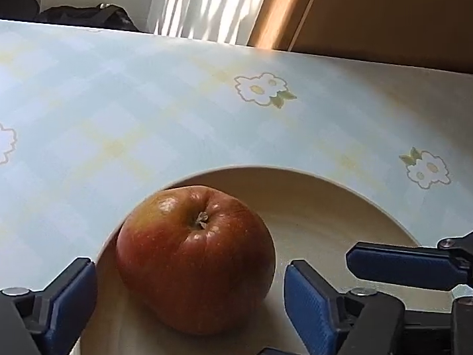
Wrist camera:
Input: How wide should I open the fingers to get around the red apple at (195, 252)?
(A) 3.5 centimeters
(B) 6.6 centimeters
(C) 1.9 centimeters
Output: (B)
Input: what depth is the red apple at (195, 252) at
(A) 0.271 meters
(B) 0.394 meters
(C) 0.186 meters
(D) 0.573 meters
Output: (C)
